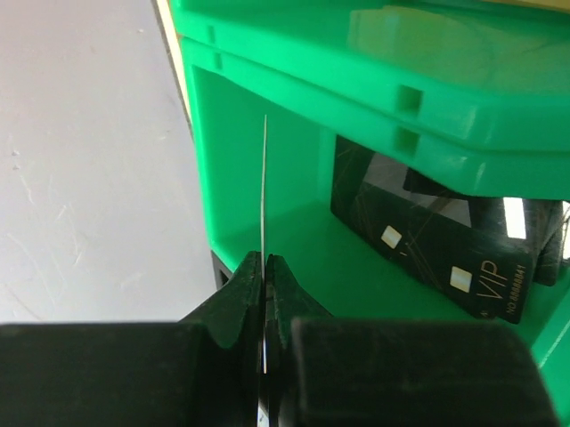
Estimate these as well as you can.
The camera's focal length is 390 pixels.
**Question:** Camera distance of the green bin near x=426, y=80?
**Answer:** About 7.8 centimetres.

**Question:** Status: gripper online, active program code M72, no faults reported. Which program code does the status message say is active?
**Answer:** M72

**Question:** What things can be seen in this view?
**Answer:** Green plastic containers, dark cards, a black gripper, a pale surface

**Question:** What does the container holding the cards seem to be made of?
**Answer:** Plastic

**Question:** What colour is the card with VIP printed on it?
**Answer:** Black

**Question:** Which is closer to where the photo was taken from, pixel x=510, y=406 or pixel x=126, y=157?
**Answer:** Pixel x=510, y=406.

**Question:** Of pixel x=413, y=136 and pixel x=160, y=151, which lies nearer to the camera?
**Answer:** Pixel x=413, y=136.

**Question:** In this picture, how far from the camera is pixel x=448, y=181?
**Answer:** About 8.3 centimetres.

